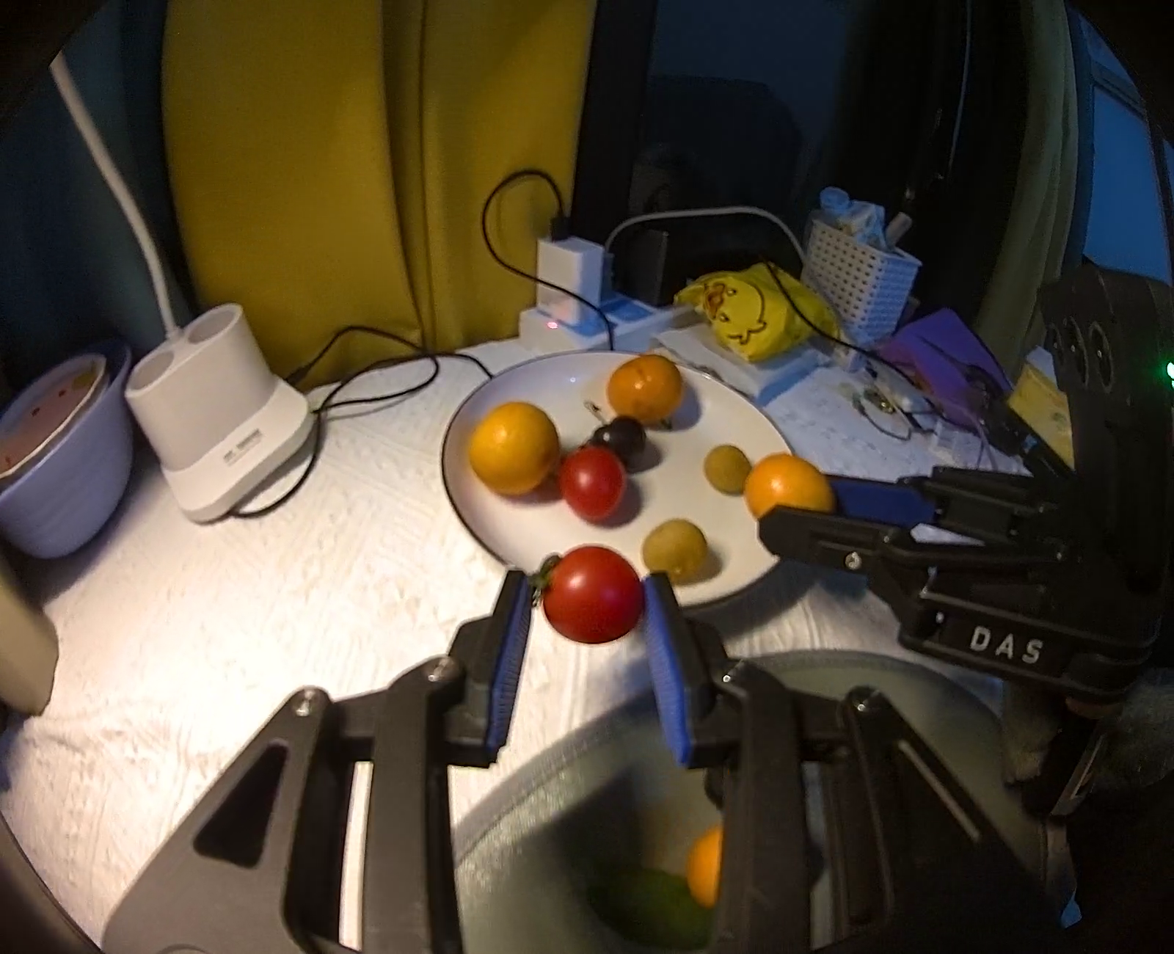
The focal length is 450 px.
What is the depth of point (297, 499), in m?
0.20
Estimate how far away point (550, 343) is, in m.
0.31
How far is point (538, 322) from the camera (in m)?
0.31
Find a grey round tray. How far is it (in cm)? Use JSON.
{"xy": [588, 808], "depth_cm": 12.0}
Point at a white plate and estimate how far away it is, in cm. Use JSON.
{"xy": [740, 419], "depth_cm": 25.2}
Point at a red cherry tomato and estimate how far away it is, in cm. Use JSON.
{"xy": [593, 593], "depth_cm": 10.8}
